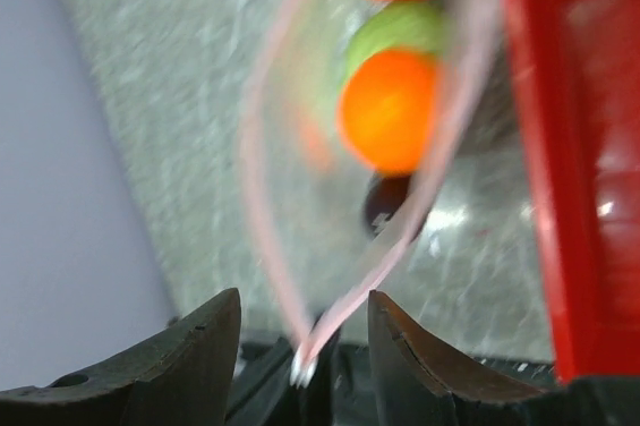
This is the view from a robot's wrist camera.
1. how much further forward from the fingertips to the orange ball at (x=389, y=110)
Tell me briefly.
0.146 m in the pointing direction.
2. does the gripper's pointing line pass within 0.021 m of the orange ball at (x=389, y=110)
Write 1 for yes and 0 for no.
0
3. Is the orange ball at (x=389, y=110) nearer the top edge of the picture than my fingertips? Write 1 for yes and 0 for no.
1.
